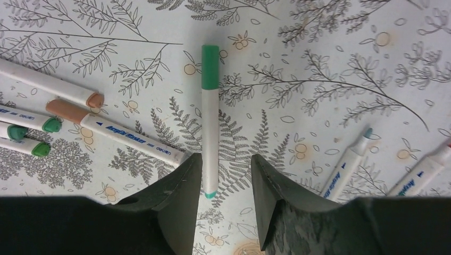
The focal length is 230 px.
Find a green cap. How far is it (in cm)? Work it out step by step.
Pixel: (210, 50)
Endpoints: (210, 45), (210, 89)
Apparent size = 89 - 45 = 44 px
Actual size ≈ 3.0 cm
Depth = focal length × actual size / apparent size = 230 × 3.0 / 44 = 15.7 cm
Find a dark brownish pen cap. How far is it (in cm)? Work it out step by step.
Pixel: (58, 107)
Endpoints: (48, 103), (83, 117)
Apparent size = √((83 - 48)² + (117 - 103)²) = 38 px
Actual size ≈ 3.0 cm
Depth = focal length × actual size / apparent size = 230 × 3.0 / 38 = 18.2 cm
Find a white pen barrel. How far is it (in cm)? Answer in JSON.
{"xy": [210, 95], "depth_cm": 17.0}
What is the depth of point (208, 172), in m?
0.190
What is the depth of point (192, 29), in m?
0.163
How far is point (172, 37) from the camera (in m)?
0.166
